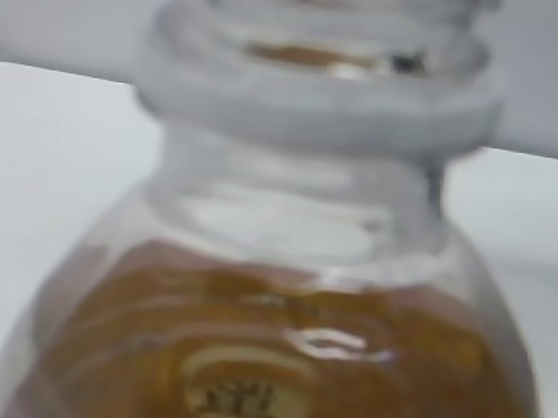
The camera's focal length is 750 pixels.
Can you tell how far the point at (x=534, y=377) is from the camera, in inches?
13.9 in
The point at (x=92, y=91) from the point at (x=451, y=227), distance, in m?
0.350 m
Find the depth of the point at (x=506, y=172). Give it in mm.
579 mm
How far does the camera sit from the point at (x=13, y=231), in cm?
42.3 cm
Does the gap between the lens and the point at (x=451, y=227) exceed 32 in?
Nope
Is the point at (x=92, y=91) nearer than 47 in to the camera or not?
Yep
